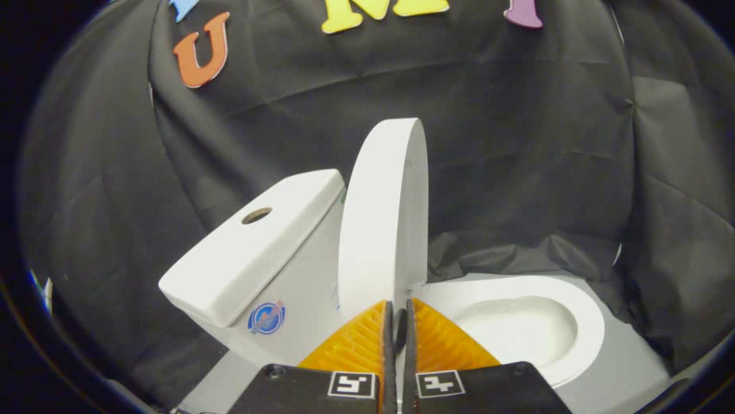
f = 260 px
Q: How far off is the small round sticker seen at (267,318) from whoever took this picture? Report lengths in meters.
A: 0.239 meters.
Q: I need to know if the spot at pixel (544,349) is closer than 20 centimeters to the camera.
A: Nope.
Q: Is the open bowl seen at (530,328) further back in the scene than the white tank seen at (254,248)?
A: Yep.
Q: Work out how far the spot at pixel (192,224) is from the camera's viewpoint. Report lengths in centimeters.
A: 99.6 centimeters.
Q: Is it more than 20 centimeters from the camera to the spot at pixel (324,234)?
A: Yep.
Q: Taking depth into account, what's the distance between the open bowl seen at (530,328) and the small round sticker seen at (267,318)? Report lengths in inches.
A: 21.4 inches.
